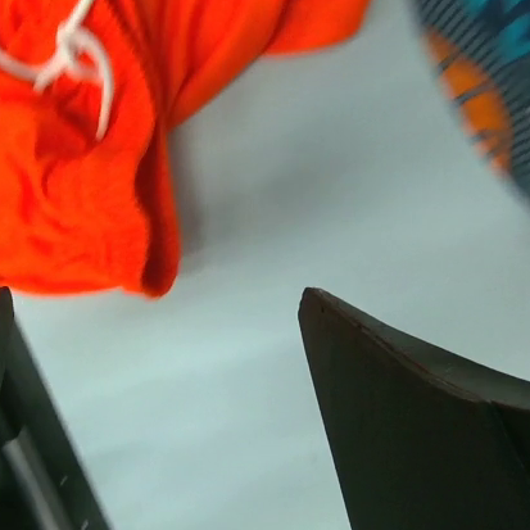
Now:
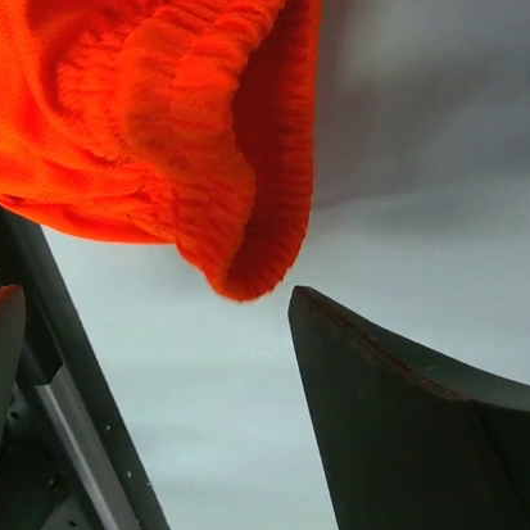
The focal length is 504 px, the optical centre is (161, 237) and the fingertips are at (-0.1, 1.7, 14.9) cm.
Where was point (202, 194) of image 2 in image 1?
[124, 238]
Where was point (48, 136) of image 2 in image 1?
[34, 219]
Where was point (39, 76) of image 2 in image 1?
[40, 181]
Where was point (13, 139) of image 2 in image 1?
[10, 226]
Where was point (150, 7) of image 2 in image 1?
[88, 150]
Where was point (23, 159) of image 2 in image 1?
[12, 242]
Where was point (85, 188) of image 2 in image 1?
[52, 255]
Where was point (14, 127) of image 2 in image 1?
[14, 217]
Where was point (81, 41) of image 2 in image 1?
[60, 165]
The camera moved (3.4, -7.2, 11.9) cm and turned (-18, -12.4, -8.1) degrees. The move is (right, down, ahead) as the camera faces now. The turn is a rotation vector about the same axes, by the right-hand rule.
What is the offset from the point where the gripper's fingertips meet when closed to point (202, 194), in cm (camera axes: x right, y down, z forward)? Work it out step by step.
In image 1: (124, 238)
Lens distortion: small
Without the rotation = (124, 238) rotated by (18, 12.4, 8.1) degrees = (247, 76)
Shift in y = 76 - 194 = -118 px
Pixels from centre = 76 - 237 = -161 px
Depth = (focal length * move down - pixels from centre * move ahead) / shift = (504 * (-7.2) - (-161) * 11.9) / (-118) = (-3628.8 - (-1915.9)) / (-118) = -1712.9 / (-118) = 14.5 cm
Right of the camera = (x - centre x) * depth / focal length = (202 - 161) * 14.5 / 504 = 1.2 cm
Down from the camera = (y - centre y) * depth / focal length = (194 - 237) * 14.5 / 504 = -1.2 cm
Offset = (right, down, depth) - fingertips = (1.2, -1.2, 14.5) - (-0.1, 1.7, 14.9) = (1.3, -2.9, -0.4) cm
Between the fingers? no
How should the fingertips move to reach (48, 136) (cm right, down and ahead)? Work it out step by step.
In image 1: (34, 219)
Lens distortion: small
Without the rotation = (34, 219) rotated by (18, 12.4, 8.1) degrees = (157, 45)
Shift in x = 157 - 48 = 109 px
Pixels from centre = 157 - 161 = -4 px
Depth = (focal length * move right - pixels from centre * move ahead) / shift = (504 * 3.4 - (-4) * 11.9) / 109 = (1713.6 - (-47.6)) / 109 = 1761.2 / 109 = 16.2 cm
Right of the camera = (x - centre x) * depth / focal length = (48 - 161) * 16.2 / 504 = -3.6 cm
Down from the camera = (y - centre y) * depth / focal length = (136 - 237) * 16.2 / 504 = -3.2 cm
Offset = (right, down, depth) - fingertips = (-3.6, -3.2, 16.2) - (-0.1, 1.7, 14.9) = (-3.5, -4.9, 1.3) cm
Between the fingers? no
